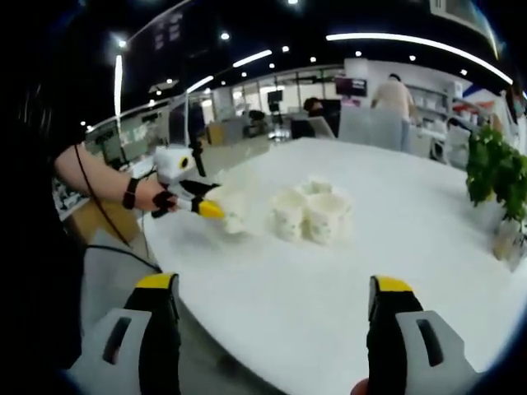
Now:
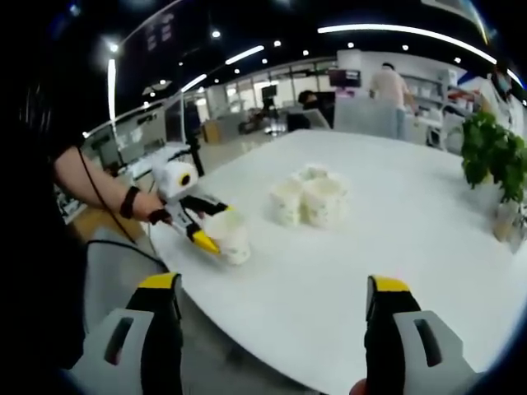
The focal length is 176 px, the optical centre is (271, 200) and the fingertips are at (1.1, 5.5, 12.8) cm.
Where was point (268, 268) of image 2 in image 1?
[268, 281]
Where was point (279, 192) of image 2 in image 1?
[281, 205]
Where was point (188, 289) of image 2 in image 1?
[183, 295]
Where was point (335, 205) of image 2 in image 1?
[338, 222]
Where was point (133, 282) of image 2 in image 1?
[129, 288]
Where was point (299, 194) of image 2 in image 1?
[301, 209]
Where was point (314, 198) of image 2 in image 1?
[317, 214]
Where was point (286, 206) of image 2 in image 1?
[288, 221]
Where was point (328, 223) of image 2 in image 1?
[330, 240]
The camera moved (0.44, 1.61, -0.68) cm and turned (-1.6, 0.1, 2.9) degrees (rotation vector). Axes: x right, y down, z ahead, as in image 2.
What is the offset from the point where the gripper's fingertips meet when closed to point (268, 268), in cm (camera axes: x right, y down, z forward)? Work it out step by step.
In image 1: (268, 281)
Lens distortion: small
With the camera's turn undone = (268, 281) rotated by (1.6, -0.1, -2.9) degrees = (272, 275)
Disparity in y = 275 - 268 = 7 px, too small to triangulate
Estimated depth ≈ 29.3 cm
Right of the camera ≈ -0.5 cm
Down from the camera ≈ 12.0 cm
From the fingertips = (right, down, depth) - fingertips = (-0.5, 12.0, 29.3) - (1.1, 5.5, 12.8) = (-1.6, 6.5, 16.5) cm
Is that point where the fingertips would close? no
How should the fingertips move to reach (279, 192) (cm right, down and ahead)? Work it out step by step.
In image 1: (281, 205)
Lens distortion: small
With the camera's turn undone = (281, 205) rotated by (1.6, -0.1, -2.9) degrees = (281, 200)
Disparity in y = 200 - 192 = 8 px, too small to triangulate
Estimated depth ≈ 35.2 cm
Right of the camera = (x - centre x) · depth / focal length = (279 - 271) · 35.2 / 176 = 1.6 cm
Down from the camera = (y - centre y) · depth / focal length = (192 - 200) · 35.2 / 176 = -1.6 cm
From the fingertips = (right, down, depth) - fingertips = (1.6, -1.6, 35.2) - (1.1, 5.5, 12.8) = (0.5, -7.1, 22.4) cm
Is that point where the fingertips would close? no
